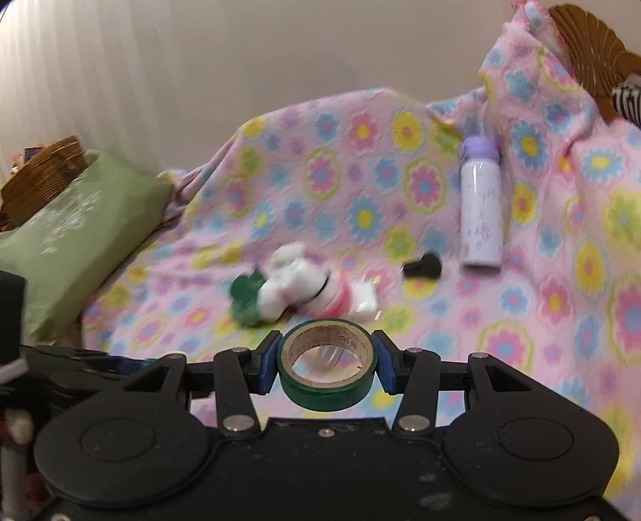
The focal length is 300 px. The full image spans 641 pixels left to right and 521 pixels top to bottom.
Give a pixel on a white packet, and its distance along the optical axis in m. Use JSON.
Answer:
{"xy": [364, 298], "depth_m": 0.380}

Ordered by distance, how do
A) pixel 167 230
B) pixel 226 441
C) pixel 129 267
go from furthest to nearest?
pixel 167 230 → pixel 129 267 → pixel 226 441

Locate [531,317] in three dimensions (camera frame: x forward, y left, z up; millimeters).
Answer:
(289, -237, -61)

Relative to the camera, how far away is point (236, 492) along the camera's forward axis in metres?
0.04

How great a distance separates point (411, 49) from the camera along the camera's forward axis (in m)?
0.37

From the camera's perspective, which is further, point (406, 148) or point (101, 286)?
point (101, 286)

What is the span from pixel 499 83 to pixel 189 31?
57.8cm

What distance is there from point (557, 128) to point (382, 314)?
35.3cm

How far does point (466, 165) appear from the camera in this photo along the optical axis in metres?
0.38

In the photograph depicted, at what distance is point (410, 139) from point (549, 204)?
8.74 inches

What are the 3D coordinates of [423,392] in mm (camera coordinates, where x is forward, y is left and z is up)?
(68, -24, -32)

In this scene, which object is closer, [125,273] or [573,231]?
[573,231]

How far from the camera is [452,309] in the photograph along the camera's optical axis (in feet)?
1.15

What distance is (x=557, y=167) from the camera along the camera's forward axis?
0.917 feet

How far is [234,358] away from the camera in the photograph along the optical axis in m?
0.09

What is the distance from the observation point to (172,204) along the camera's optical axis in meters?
0.62

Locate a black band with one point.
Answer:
(320, 291)

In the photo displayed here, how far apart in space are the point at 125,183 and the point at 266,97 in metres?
0.37

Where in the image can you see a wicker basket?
(43, 180)

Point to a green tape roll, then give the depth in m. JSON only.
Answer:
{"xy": [327, 367], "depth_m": 0.317}

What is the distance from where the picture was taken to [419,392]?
0.226 ft

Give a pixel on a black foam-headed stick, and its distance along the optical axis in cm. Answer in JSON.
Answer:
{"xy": [423, 266], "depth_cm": 40.1}

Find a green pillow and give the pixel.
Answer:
(68, 236)
